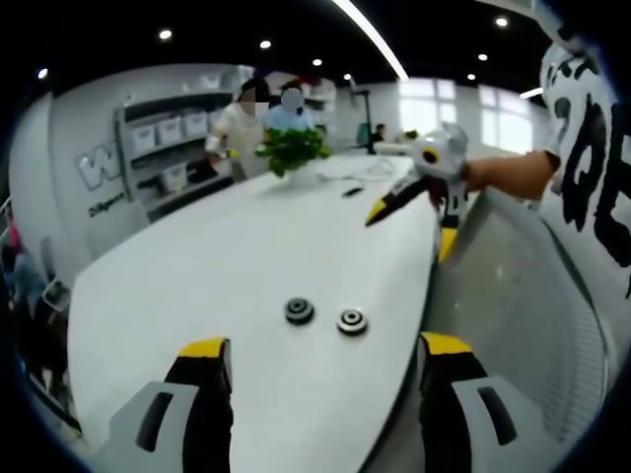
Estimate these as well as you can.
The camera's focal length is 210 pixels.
<question>I'm checking: the potted plant at (293,150) further than 200 centimetres from the camera? Return a boolean.</question>
<answer>false</answer>
<question>Is the spot at pixel (177,305) located more distant from the camera compared to the spot at pixel (173,92)? Return a boolean.</question>
<answer>false</answer>
<question>If you stretched a string from the potted plant at (293,150) straight to the spot at pixel (369,123), how long would it be? Roughly is fine.</question>
<answer>My estimate is 148 centimetres.</answer>
<question>What is the true 3D distance from the spot at pixel (328,351) to the spot at pixel (173,92)? Roughly is fine.</question>
<answer>About 248 centimetres.</answer>
